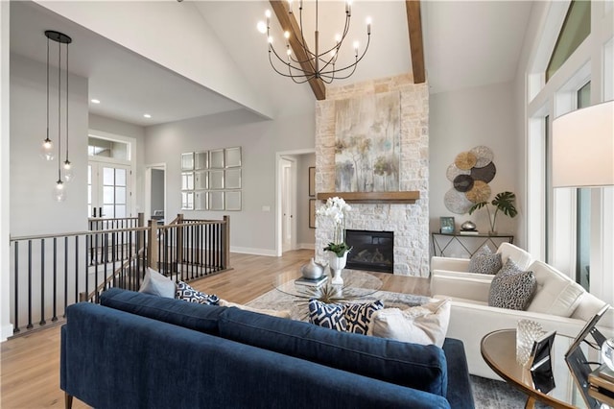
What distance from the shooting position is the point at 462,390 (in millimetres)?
1177

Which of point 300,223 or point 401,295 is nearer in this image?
point 401,295

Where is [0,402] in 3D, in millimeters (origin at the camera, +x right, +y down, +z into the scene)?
(-1931, 1248, 1859)

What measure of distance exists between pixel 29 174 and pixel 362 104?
5.29 m

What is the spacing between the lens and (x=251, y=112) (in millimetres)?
6812

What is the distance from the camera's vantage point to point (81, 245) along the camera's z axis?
5199 millimetres

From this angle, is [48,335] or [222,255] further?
[222,255]

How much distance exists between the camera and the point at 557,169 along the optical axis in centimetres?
127

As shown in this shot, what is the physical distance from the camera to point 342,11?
4.39m

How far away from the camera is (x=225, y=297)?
3.85 metres

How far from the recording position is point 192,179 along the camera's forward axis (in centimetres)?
777

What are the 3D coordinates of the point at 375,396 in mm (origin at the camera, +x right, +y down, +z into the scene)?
(201, 564, 866)

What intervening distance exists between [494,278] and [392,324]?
59.5 inches

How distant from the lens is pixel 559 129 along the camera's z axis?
123 cm

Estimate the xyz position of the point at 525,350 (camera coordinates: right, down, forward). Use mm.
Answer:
(956, 641, 1293)

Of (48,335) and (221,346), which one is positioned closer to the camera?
(221,346)

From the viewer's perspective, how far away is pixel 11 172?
4.14 m

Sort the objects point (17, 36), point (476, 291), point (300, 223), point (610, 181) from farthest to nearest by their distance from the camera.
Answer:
point (300, 223) > point (17, 36) > point (476, 291) > point (610, 181)

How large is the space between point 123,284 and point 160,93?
12.7 feet

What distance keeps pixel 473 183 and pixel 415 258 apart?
63.5 inches

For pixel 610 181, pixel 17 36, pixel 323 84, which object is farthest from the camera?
pixel 323 84

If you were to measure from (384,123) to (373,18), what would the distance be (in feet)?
5.16

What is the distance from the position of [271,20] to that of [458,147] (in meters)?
3.77
